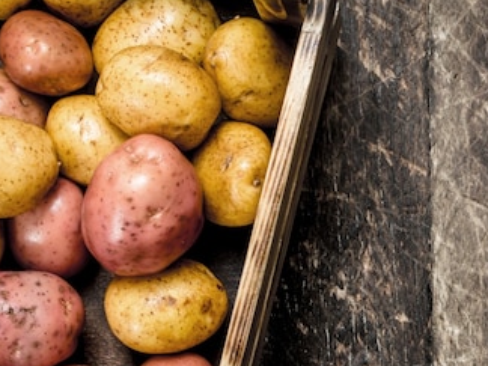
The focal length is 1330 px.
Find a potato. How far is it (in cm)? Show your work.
Location: (142, 207)
Endpoints: (121, 274), (163, 139)
Apparent span = √((163 − 121)² + (274 − 139)²) = 141 px
Real span ≈ 8.5 cm
Distance from the camera = focal length × real span ÷ apparent span = 1330 × 8.5 ÷ 141 = 80.2 cm
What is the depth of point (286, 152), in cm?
78.0
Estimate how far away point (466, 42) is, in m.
0.882
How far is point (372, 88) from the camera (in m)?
0.883
